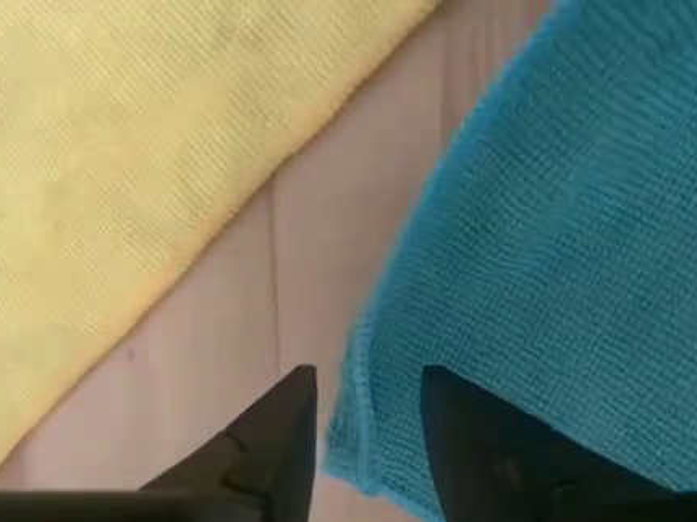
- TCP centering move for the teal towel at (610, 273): Right: 0.051 m, up: 0.021 m
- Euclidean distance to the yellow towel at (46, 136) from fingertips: 0.125 m
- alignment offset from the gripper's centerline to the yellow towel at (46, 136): Left: 0.094 m, up: 0.045 m
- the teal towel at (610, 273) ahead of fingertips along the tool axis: 0.010 m
